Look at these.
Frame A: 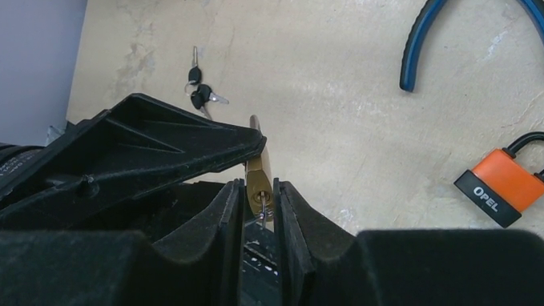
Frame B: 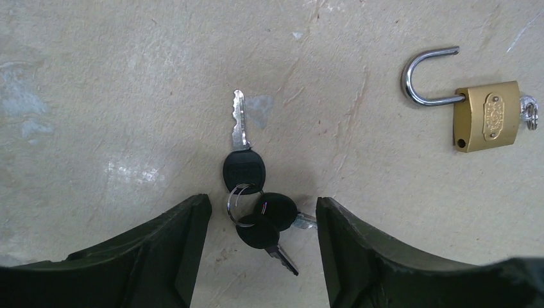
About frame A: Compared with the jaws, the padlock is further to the right in the image.
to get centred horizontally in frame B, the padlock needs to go left.
